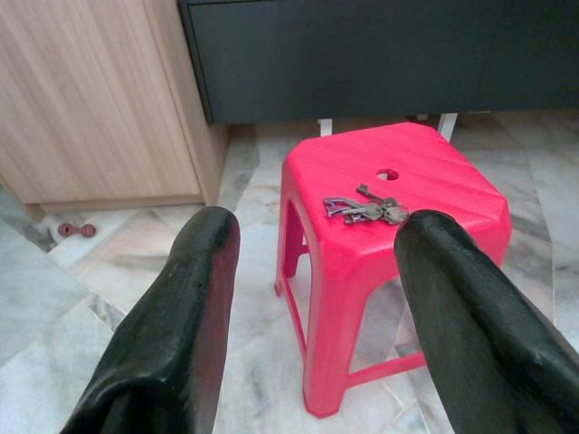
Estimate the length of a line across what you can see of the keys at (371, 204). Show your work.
Physical span ≈ 10.0 cm
Edge pixels: (324, 203), (402, 205)
Apparent span = √((402 − 324)² + (205 − 203)²) = 78 px
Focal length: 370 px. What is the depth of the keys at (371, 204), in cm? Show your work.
Depth = focal length × physical span ÷ apparent span = 370 × 10.0 ÷ 78 = 47.4 cm
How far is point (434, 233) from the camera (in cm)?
8.8
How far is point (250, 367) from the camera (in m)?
0.786
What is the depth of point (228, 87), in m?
1.011
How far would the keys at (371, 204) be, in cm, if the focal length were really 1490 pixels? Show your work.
Depth = focal length × physical span ÷ apparent span = 1490 × 10.0 ÷ 78 = 191.0 cm
